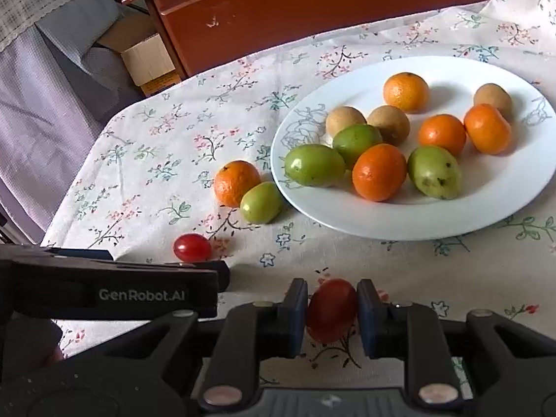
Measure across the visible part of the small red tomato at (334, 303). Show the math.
Actual size ≈ 2.6 cm
Edges: (323, 344), (341, 279)
Apparent size = √((341 − 323)² + (344 − 279)²) = 67 px
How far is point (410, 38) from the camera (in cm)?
37.5
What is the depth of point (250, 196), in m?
0.23
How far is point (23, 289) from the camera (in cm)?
9.2
